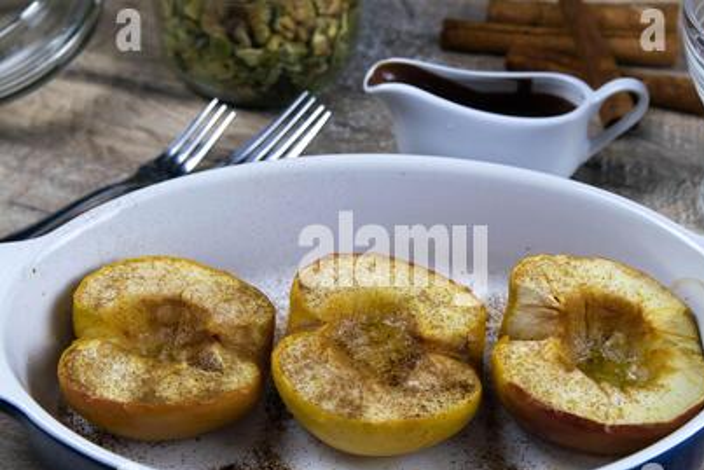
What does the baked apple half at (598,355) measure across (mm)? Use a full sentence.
The width across the baked apple half at (598,355) works out to 71 mm.
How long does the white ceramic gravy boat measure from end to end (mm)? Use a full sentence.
The actual length of the white ceramic gravy boat is close to 122 mm.
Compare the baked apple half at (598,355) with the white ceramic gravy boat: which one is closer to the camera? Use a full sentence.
In the depth comparison of the baked apple half at (598,355) and the white ceramic gravy boat, the closer one is the baked apple half.
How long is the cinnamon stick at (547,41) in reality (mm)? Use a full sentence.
Taking its longest dimension, the cinnamon stick at (547,41) measures about 122 mm.
